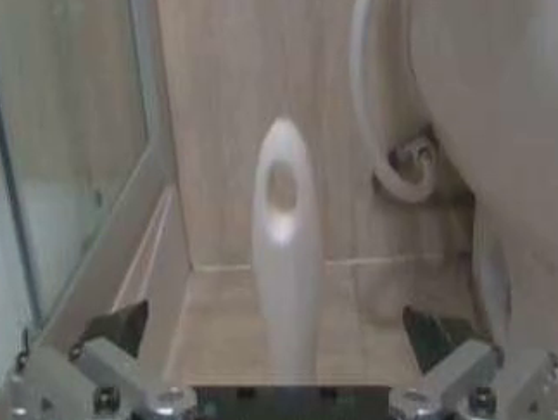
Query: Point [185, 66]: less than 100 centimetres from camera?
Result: yes
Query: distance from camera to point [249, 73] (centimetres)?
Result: 78 centimetres
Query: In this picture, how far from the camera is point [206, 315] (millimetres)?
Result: 777 millimetres
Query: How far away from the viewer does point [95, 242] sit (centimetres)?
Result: 60 centimetres
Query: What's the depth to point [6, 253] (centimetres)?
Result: 44 centimetres
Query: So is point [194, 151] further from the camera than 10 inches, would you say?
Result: yes
